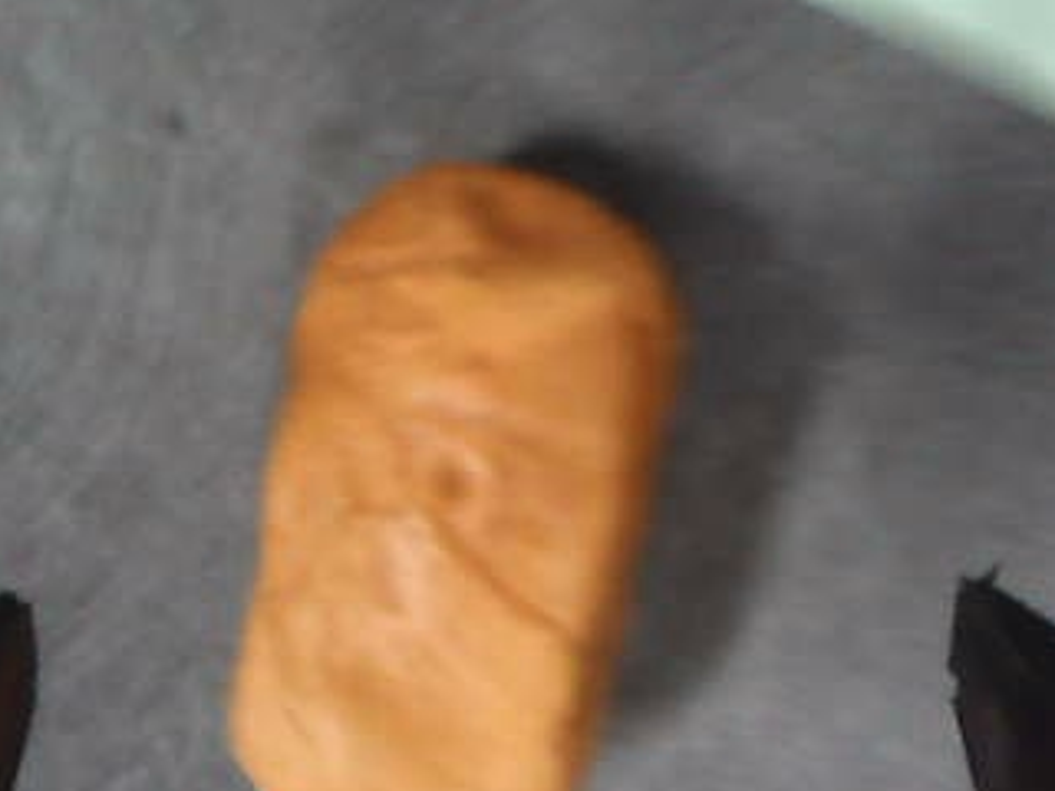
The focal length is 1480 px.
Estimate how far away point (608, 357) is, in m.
0.181
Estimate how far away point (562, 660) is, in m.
0.178
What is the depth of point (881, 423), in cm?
21.2
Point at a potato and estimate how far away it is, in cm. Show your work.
Pixel: (459, 515)
Edge pixels: (261, 477), (634, 561)
Size in pixels = √((634 - 261)² + (561 - 477)²) = 382 px
True size ≈ 4.9 cm
Depth = focal length · true size / size in pixels = 1480 · 4.9 / 382 = 19.0 cm
